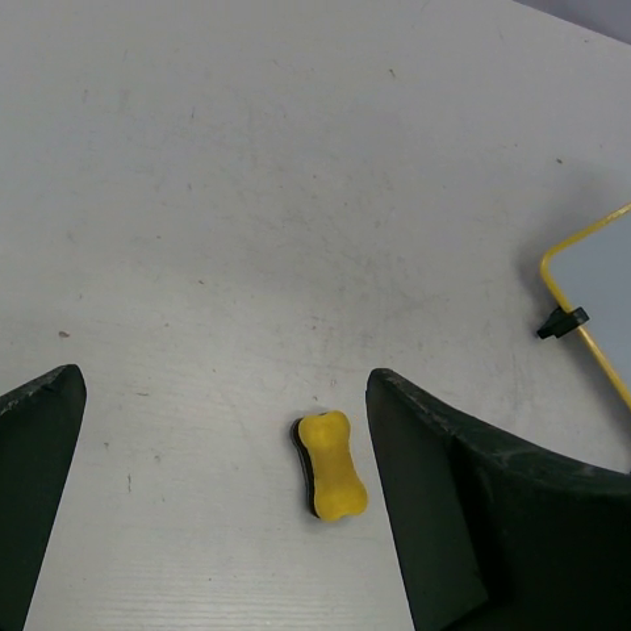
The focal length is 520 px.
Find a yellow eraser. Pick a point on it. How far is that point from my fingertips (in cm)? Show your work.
Where the fingertips would meet: at (222, 378), depth ~ 14.9 cm
Yellow eraser: at (339, 496), depth ~ 35.2 cm
Forward = object depth - fingertip depth = 35.2 - 14.9 = 20.3 cm
Right of the fingertips ~ 7.3 cm
Down from the fingertips ~ 10.3 cm
Total distance = sqrt(forward**2 + right**2 + down**2) = sqrt(20.3**2 + 7.3**2 + 10.3**2) = 23.9 cm
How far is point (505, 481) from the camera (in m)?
0.070
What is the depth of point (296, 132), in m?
0.457
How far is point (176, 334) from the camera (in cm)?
37.4
